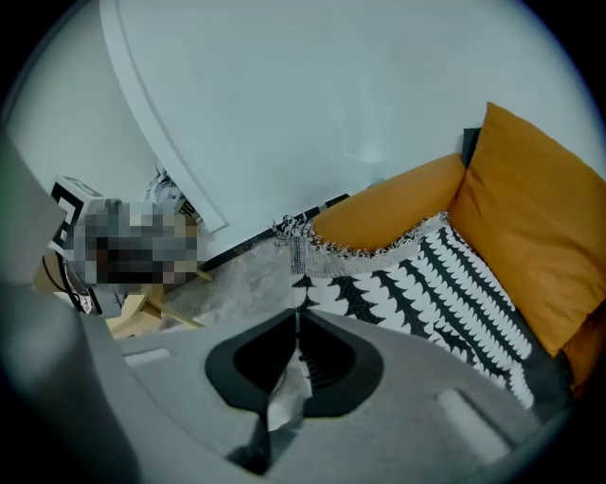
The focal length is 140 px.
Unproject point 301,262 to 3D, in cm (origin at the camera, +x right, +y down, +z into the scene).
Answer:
(0.0, 1.9, 11.4)

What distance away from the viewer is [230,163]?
650mm

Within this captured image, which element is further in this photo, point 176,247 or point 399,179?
point 176,247

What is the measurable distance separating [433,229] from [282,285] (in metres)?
0.71

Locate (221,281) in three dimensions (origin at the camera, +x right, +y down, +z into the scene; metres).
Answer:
(-0.558, 0.300, 0.899)

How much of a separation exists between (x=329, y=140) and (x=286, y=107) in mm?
318

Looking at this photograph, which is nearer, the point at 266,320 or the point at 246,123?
the point at 266,320

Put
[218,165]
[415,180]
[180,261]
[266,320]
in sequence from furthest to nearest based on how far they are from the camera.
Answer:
[180,261], [218,165], [415,180], [266,320]

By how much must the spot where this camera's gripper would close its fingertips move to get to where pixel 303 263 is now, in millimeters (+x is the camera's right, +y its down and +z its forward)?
(9, -33, 7)

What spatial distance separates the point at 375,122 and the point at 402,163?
0.827 ft

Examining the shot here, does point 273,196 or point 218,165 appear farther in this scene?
point 273,196

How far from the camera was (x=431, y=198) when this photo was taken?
0.761 feet

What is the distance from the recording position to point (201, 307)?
788 millimetres

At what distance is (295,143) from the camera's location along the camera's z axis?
0.72 metres

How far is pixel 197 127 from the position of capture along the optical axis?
1.562 feet

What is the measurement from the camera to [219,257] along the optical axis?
0.96 metres

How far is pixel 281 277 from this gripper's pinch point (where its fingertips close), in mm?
724

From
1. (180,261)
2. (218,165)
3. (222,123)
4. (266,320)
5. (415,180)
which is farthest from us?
(180,261)

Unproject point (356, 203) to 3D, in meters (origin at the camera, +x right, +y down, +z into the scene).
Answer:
(0.094, -0.059, 0.230)

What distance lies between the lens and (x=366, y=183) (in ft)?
2.58

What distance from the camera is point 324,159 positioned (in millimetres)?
832

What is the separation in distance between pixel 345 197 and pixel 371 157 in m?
0.38

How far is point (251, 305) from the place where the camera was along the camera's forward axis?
72.7 cm

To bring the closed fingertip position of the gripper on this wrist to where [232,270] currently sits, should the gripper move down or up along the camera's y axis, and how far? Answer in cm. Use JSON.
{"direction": "down", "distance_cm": 17.6}

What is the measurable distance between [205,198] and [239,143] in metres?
0.35

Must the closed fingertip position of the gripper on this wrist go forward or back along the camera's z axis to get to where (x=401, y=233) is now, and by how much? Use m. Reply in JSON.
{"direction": "forward", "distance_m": 0.134}

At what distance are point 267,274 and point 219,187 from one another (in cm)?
57.7
